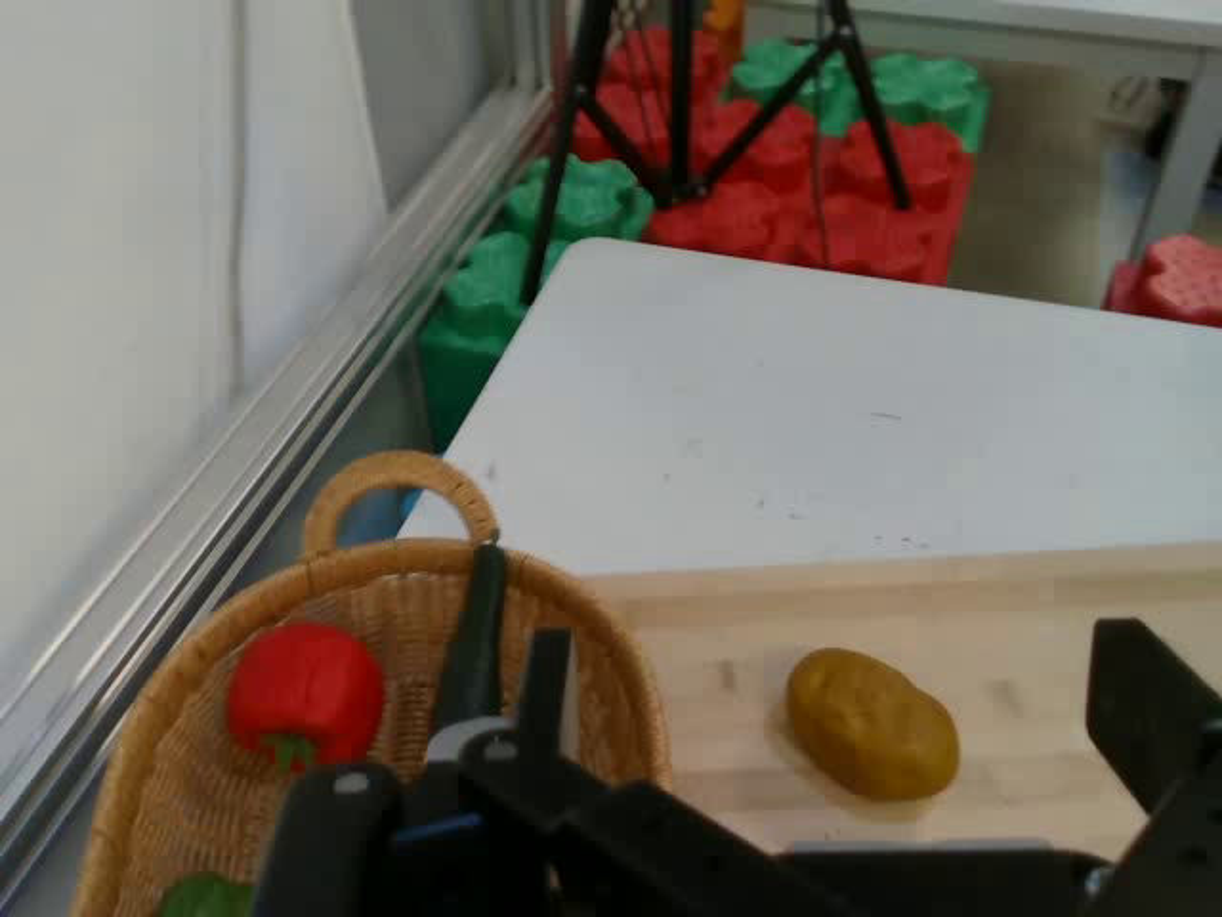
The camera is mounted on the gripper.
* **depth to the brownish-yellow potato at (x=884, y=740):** 570mm
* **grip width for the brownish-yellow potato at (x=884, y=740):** 63mm
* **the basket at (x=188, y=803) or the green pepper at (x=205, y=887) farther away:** the basket
